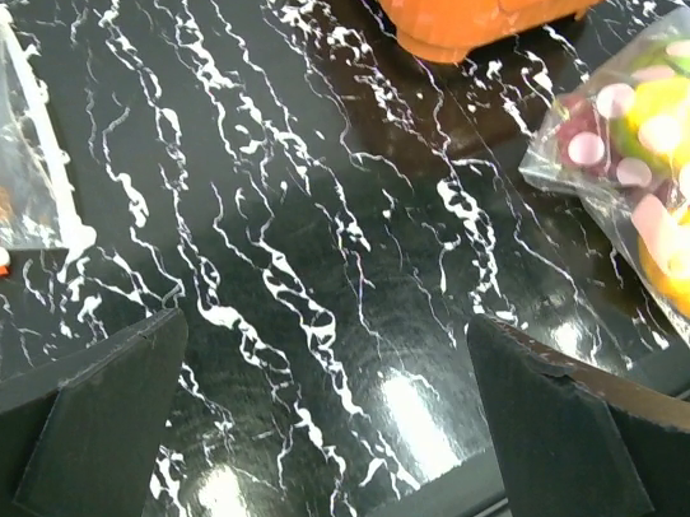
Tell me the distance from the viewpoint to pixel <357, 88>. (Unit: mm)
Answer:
462 mm
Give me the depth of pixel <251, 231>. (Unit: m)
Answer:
0.407 m
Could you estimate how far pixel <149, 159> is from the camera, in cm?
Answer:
42.5 cm
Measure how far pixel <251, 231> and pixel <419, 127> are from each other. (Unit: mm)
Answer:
178 mm
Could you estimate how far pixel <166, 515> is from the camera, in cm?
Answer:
33.2 cm
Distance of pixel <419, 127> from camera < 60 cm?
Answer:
yep
